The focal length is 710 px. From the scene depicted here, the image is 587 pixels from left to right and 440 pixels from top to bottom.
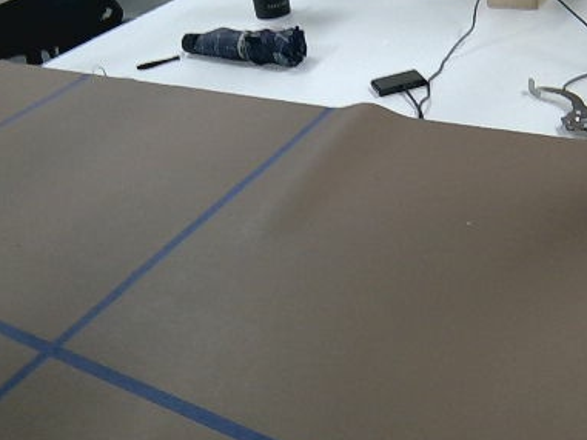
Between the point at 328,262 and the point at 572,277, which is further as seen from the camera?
the point at 328,262

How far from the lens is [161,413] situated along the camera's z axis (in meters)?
0.387

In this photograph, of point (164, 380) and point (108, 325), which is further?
point (108, 325)

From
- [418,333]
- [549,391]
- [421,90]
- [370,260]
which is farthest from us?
[421,90]

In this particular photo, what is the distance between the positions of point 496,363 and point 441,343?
0.100 ft

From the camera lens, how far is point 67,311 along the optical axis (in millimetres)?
433

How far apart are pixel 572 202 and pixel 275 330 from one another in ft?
0.629

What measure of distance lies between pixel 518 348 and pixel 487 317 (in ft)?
0.076

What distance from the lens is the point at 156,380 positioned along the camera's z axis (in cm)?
39.7

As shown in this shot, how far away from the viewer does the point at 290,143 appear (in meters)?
0.509

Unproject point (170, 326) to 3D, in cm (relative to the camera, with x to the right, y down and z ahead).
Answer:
(-7.0, 6.1, 41.4)

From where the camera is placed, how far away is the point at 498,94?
0.876 meters

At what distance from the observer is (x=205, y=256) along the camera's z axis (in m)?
0.443

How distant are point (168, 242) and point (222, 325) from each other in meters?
0.077

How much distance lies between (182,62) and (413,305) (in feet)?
2.325

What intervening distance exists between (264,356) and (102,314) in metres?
0.103

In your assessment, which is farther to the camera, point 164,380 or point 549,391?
point 164,380

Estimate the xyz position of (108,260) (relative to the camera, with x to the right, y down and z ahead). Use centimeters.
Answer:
(-11.5, 2.5, 45.5)

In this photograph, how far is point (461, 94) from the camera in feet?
2.906

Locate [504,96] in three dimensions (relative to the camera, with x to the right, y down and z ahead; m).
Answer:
(0.264, -0.155, 0.871)

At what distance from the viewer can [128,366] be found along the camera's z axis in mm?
404

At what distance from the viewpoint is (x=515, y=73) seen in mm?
890

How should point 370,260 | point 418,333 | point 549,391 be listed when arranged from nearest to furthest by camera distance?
point 549,391 < point 418,333 < point 370,260
